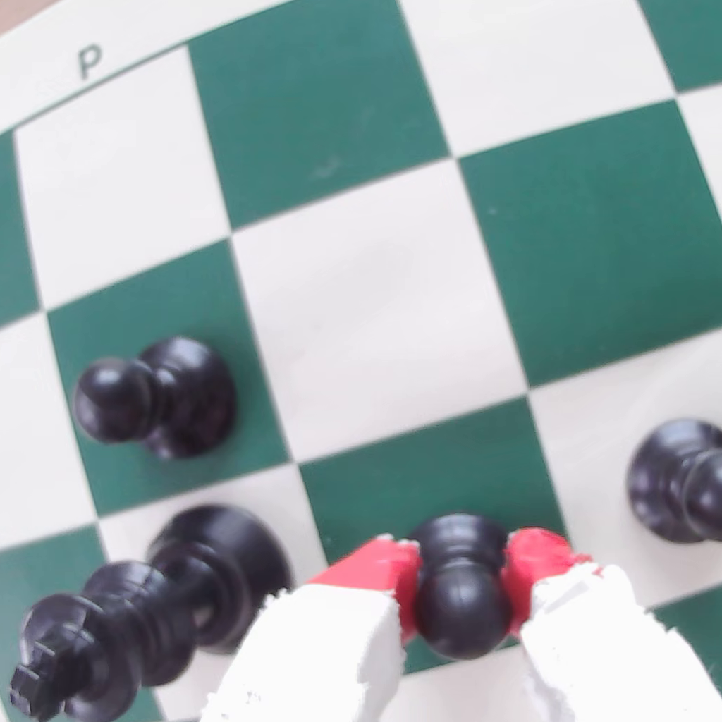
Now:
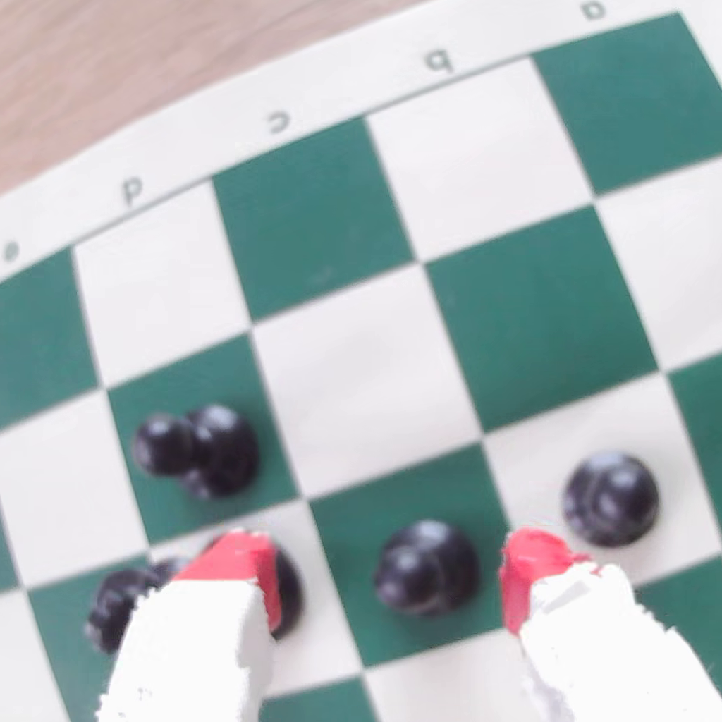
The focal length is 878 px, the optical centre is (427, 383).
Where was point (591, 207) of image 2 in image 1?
[673, 104]
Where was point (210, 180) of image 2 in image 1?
[185, 46]
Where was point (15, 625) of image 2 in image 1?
out of view
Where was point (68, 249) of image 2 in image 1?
[9, 135]
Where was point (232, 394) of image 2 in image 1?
[205, 322]
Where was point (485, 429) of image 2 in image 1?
[532, 382]
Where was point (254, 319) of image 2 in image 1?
[236, 224]
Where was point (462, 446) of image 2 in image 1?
[502, 403]
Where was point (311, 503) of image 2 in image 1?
[304, 469]
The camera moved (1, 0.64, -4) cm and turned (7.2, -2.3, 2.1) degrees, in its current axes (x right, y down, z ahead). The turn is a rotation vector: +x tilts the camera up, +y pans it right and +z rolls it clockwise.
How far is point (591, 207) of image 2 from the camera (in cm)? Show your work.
Match in image 1: (673, 104)
Lens distortion: too large to triangulate
Depth ≈ 17.1 cm
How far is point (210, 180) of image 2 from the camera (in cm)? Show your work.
Match in image 1: (185, 46)
Lens distortion: too large to triangulate
Depth ≈ 18.5 cm
